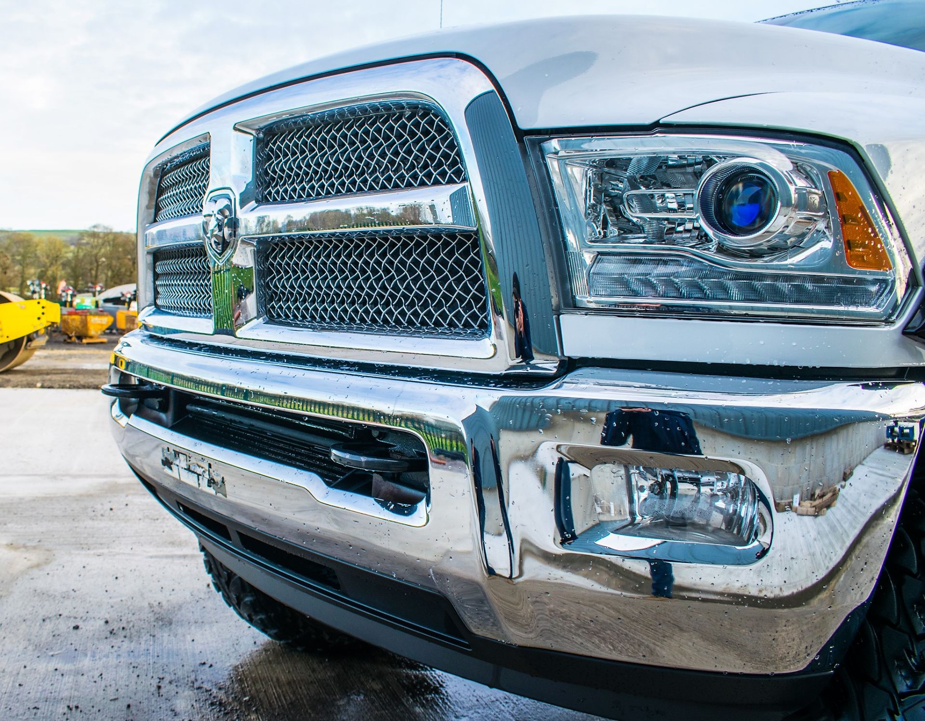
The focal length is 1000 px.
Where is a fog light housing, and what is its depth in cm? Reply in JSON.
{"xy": [667, 513], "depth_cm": 118.8}
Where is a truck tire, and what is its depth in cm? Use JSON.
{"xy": [271, 612], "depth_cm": 209.3}
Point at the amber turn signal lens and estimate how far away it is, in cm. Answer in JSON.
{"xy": [857, 228], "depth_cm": 117.6}
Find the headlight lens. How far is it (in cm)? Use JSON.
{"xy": [725, 229], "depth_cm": 120.4}
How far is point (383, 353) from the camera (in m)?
1.421
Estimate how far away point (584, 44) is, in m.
1.279
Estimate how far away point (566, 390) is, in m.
1.195
